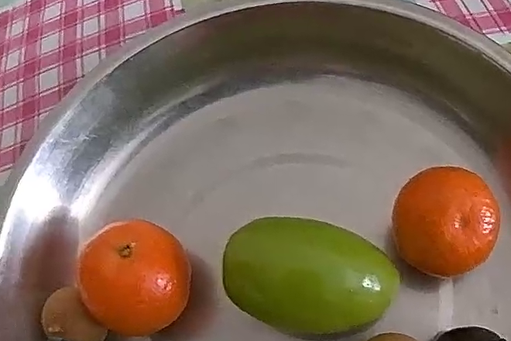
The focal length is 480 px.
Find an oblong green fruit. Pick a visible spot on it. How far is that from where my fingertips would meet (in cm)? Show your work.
Where the fingertips would meet: pixel (276, 338), depth ≈ 12.9 cm
Oblong green fruit: pixel (303, 276), depth ≈ 14.2 cm
Forward = object depth - fingertip depth = 14.2 - 12.9 = 1.3 cm
Right of the fingertips ≈ 0.8 cm
Down from the fingertips ≈ -1.6 cm
Total distance = √(forward² + right² + down²) = √(1.3² + 0.8² + (-1.6)²) = 2.2 cm
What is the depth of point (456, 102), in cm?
17.6
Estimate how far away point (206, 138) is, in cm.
19.7
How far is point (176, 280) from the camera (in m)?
0.15
